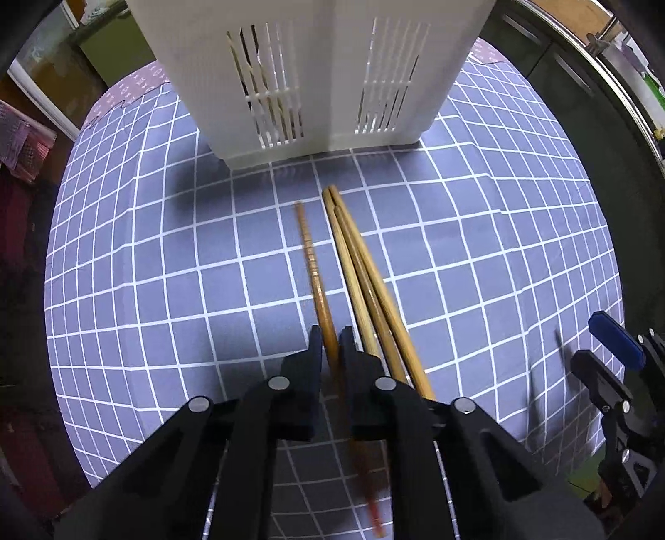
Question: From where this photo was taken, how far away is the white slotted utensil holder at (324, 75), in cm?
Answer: 8.5 cm

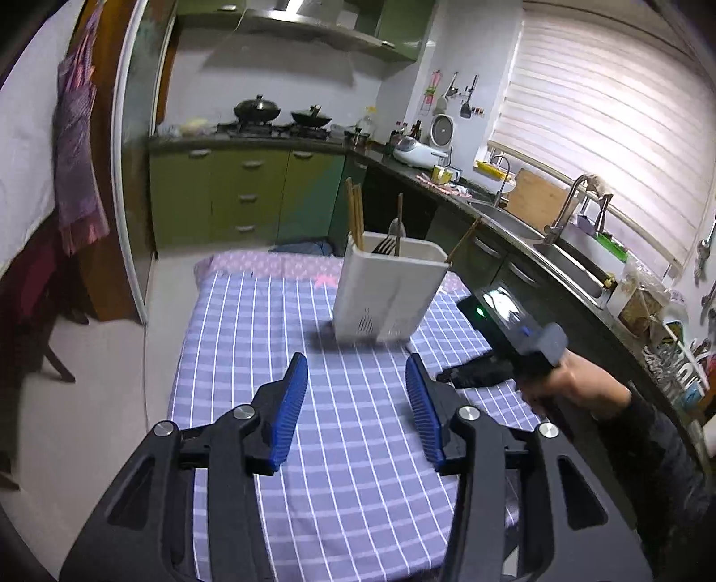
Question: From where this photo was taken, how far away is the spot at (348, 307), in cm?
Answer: 38.0 cm

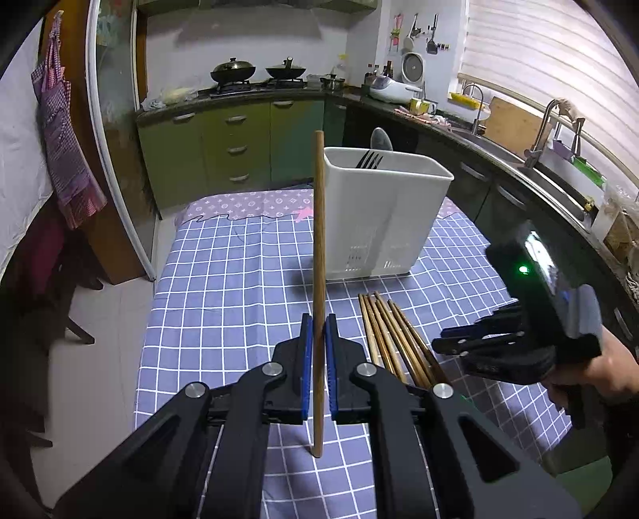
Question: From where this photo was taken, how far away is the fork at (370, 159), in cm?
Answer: 26.1 cm

